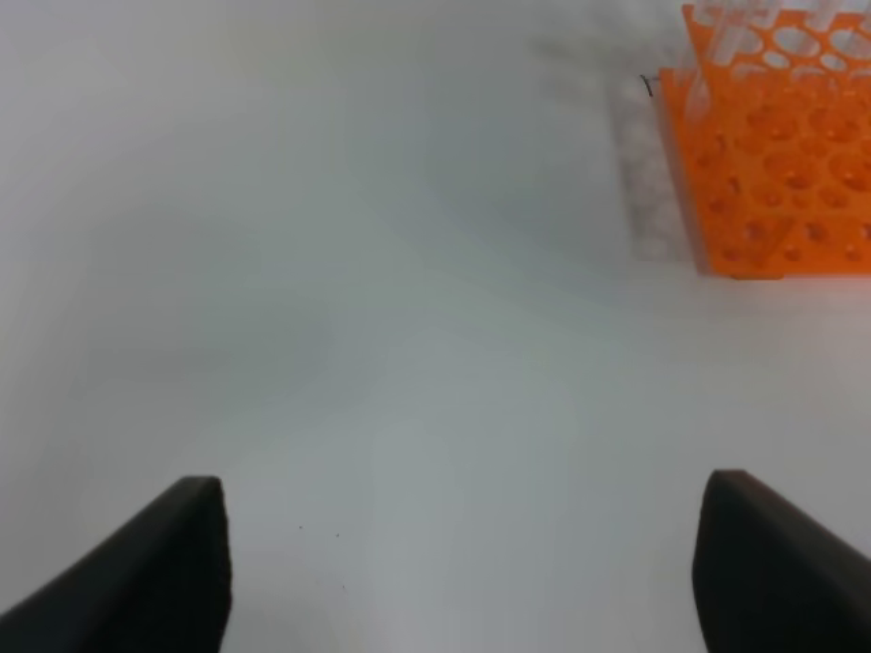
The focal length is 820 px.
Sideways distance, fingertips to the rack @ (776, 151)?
16.9 cm right.
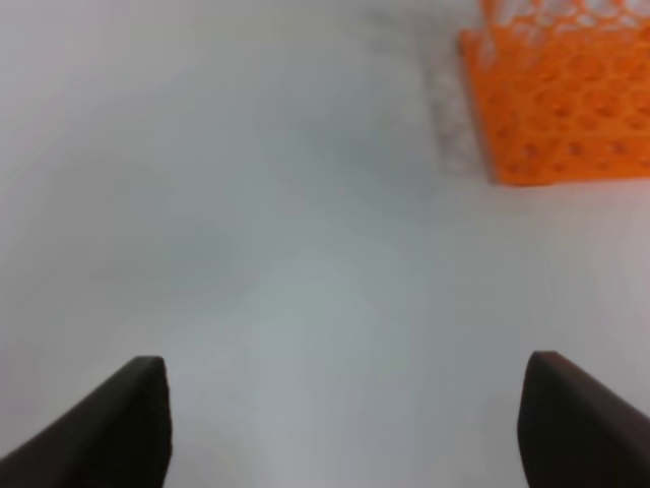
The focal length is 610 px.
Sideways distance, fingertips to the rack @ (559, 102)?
15.5 cm right.
